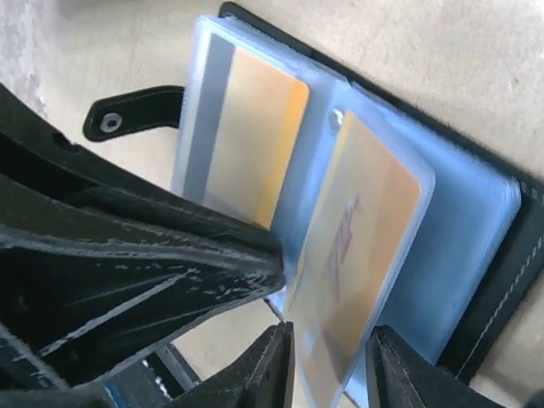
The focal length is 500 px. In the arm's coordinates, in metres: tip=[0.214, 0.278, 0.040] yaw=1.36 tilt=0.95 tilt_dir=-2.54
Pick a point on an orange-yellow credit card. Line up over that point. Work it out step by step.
Orange-yellow credit card: pixel (265, 96)
Going straight down, the gripper lands at: (342, 309)
Error right in the image ≈ -0.040 m
Error up in the image ≈ 0.065 m
Image right, in the arm's axes = (cos(yaw), sin(yaw)) = (cos(1.36), sin(1.36)) = (0.209, 0.978)
Image up, in the arm's axes = (-sin(yaw), cos(yaw)) = (-0.978, 0.209)
Move = error right · image right + error up · image up = -0.040 · (0.209, 0.978) + 0.065 · (-0.978, 0.209) = (-0.072, -0.026) m
Goal = tip + move = (0.214, 0.278) + (-0.072, -0.026) = (0.142, 0.252) m
Length of the move = √((-0.072)² + (-0.026)²) = 0.077 m
Already lined up (within 0.02 m)? 0.077 ≥ 0.02, so no
